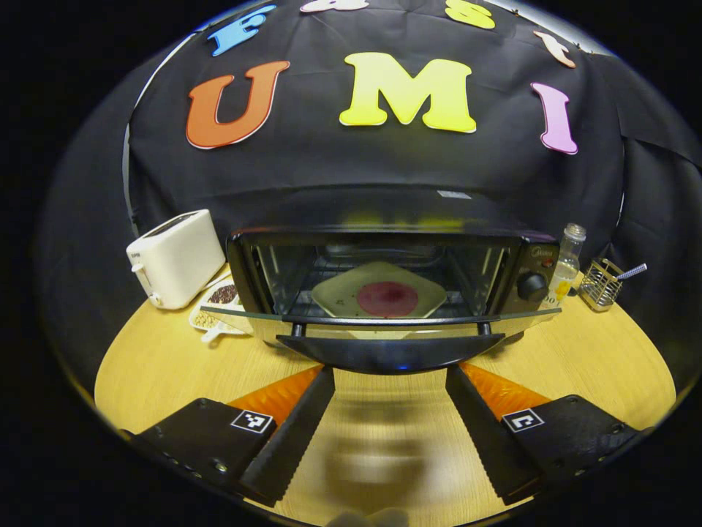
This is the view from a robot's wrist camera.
### How far from the camera would you say the point at [570, 159] is in metres? Reply in plain English.
From the look of it, the point at [570, 159] is 0.385 meters from the camera.

### How far from the camera would you say the point at [415, 200] is in metres? Reply in plain English.
From the look of it, the point at [415, 200] is 0.260 meters from the camera.

### How far from the camera would you say the point at [483, 108] is in metres? Reply in plain English.
From the look of it, the point at [483, 108] is 0.383 meters from the camera.

### How far from the camera would you say the point at [274, 281] is in metres? Reply in plain English.
From the look of it, the point at [274, 281] is 0.245 meters from the camera.

### How far from the camera would you say the point at [416, 150] is in metres? Reply in plain English.
From the look of it, the point at [416, 150] is 0.452 meters from the camera.

### How far from the camera would you say the point at [514, 247] is in metres? Reply in plain English.
From the look of it, the point at [514, 247] is 0.164 meters from the camera.

### From where this photo was taken, how far away is the point at [529, 374] in metres? Reply in plain English.
Relative to the camera, the point at [529, 374] sits at a depth of 0.195 meters.

### Tell me how far it is between the point at [274, 281] and the point at [415, 200]. (in metres) Reply in plain English.
The vector from the point at [274, 281] to the point at [415, 200] has a length of 0.191 meters.

